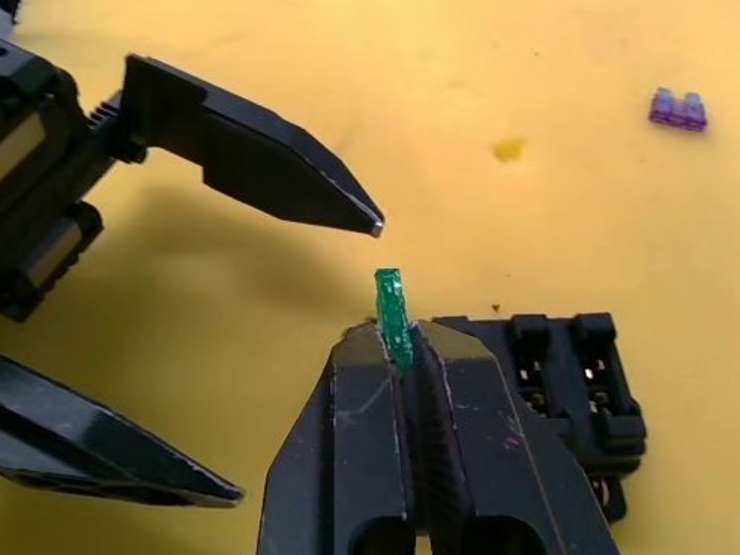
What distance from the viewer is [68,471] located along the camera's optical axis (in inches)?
3.84

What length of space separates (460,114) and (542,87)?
0.04 m

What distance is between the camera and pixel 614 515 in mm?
128

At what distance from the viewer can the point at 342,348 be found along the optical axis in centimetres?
8.6

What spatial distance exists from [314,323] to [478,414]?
9.6 cm

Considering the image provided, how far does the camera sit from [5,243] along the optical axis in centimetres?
13.3

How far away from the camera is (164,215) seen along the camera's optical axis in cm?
18.0

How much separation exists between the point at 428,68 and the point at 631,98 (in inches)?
2.95

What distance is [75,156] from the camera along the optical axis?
148mm

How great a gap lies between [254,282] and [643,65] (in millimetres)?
172

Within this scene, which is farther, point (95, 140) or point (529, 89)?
point (529, 89)

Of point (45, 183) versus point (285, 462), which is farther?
point (45, 183)

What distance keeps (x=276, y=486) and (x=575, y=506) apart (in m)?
0.03

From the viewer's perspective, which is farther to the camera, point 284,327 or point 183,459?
point 284,327

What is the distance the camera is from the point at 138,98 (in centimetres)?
15.5

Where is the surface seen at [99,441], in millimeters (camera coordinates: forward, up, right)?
(99, -29, -47)

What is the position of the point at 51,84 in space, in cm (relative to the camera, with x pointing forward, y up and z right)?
(13.1, 4.4, -7.2)

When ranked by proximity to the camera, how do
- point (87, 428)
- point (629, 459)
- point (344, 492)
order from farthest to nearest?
point (629, 459)
point (87, 428)
point (344, 492)

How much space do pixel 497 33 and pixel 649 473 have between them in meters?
0.17

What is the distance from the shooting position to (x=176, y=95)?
0.492 ft

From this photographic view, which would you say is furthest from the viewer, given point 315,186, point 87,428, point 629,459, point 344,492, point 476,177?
point 476,177

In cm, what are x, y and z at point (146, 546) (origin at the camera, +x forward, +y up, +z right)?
(12.6, -6.0, -5.0)

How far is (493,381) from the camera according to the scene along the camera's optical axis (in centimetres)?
7.4
